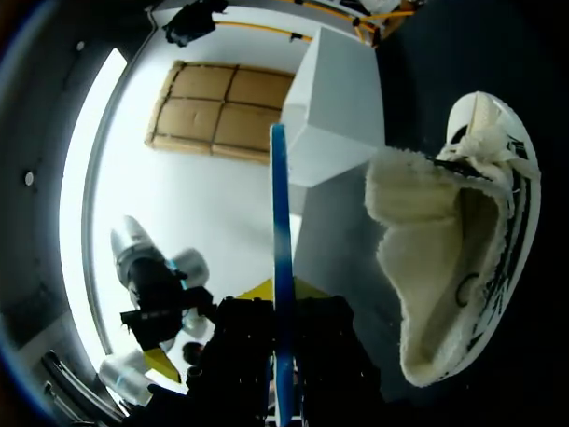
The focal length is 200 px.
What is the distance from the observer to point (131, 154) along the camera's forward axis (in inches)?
50.95

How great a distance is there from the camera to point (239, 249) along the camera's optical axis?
1.48 m

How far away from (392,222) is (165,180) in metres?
1.63

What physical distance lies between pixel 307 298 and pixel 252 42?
6.974 ft

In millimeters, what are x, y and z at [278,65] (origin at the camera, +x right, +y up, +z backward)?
(-53, 1313, -1401)

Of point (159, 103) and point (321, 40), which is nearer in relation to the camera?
point (321, 40)

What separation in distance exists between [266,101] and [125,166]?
52.87 inches

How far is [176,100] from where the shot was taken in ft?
3.98

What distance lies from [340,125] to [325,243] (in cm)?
28.3

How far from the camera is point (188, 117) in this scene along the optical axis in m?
1.24

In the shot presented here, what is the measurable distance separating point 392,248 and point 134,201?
1.81 m

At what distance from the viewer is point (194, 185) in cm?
139.5

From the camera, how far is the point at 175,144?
4.094ft

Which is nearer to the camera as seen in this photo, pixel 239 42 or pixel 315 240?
pixel 315 240

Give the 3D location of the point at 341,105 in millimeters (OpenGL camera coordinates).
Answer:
(91, 170, -271)

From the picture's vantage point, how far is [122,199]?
1305 millimetres

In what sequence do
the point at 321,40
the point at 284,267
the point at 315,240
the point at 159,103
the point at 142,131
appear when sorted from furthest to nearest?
the point at 142,131, the point at 159,103, the point at 315,240, the point at 321,40, the point at 284,267

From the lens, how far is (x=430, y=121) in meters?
0.18

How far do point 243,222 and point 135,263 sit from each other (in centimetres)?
125.2

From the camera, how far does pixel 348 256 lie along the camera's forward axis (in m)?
0.35

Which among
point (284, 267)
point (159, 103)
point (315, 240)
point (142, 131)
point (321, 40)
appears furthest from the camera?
point (142, 131)

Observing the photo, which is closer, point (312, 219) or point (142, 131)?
point (312, 219)

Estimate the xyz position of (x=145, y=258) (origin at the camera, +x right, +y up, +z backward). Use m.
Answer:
(-0.211, -0.070, -0.240)
